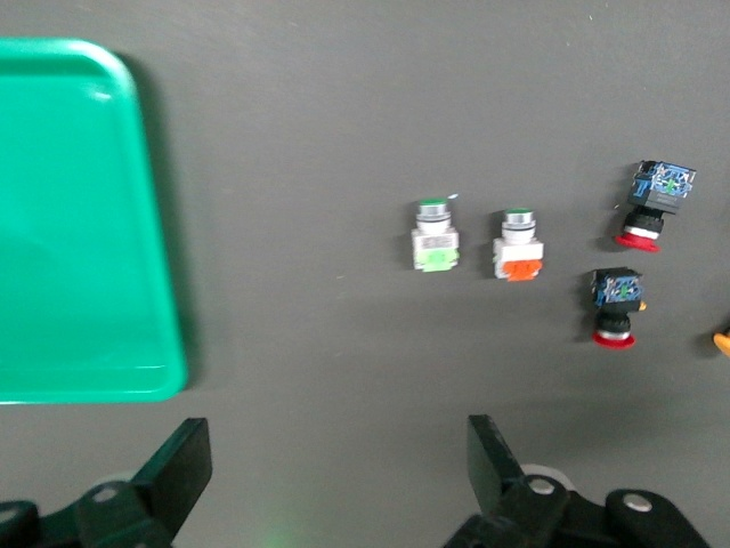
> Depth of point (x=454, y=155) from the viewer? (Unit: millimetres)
Approx. 395 millimetres
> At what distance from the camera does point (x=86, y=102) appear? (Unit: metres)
Approx. 0.375 metres
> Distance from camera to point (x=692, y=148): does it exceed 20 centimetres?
Yes
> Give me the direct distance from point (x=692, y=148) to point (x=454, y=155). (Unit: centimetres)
Approx. 21.4 centimetres
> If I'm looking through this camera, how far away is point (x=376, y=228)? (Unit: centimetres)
Approx. 41.8 centimetres
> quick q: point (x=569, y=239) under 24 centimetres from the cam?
No
